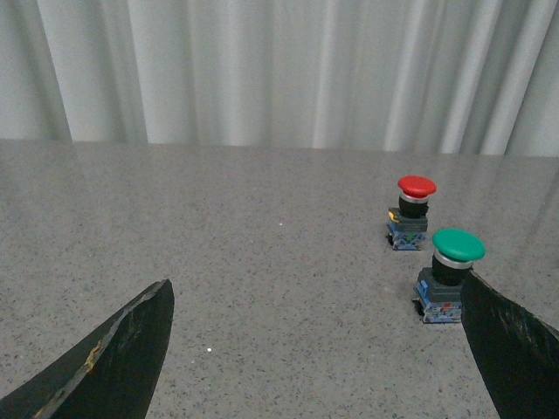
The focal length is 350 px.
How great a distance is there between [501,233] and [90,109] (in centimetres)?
70.3

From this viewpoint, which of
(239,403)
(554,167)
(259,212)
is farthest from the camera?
(554,167)

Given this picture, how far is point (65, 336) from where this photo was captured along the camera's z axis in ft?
0.883

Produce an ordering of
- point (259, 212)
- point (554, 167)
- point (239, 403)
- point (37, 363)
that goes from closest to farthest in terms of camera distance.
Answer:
point (239, 403)
point (37, 363)
point (259, 212)
point (554, 167)

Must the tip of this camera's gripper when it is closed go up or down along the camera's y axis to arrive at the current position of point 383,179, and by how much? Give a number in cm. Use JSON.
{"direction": "up", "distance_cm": 7.8}

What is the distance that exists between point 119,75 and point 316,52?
1.188ft

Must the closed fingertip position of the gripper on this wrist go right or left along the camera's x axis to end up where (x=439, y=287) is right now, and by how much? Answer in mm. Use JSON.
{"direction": "right", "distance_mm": 118}

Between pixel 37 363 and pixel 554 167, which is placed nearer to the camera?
pixel 37 363

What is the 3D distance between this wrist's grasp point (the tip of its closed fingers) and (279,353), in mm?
179

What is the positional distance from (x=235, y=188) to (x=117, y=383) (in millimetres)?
452

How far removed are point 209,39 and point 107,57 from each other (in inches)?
7.48

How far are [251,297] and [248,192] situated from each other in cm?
21.7

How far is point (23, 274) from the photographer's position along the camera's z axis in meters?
0.333

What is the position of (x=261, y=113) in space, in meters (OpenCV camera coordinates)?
(-0.033, -0.189, 0.655)

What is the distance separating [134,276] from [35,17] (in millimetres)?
543

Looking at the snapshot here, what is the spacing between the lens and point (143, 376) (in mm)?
82

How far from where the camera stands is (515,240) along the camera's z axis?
16.06 inches

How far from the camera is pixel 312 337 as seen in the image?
274 mm

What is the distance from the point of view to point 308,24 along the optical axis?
1.916ft

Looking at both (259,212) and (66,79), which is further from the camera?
(66,79)

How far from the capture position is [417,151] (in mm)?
688

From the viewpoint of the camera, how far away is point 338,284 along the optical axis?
1.089 feet

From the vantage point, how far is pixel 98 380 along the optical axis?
0.212 ft

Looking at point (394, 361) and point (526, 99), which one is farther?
point (526, 99)

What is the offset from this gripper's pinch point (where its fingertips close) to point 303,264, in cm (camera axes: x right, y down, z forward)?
(1.6, 3.0, 25.5)

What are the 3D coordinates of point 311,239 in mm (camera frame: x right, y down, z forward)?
(37, 29, 398)

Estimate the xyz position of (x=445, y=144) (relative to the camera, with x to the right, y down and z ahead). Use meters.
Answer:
(0.321, -0.135, 0.667)
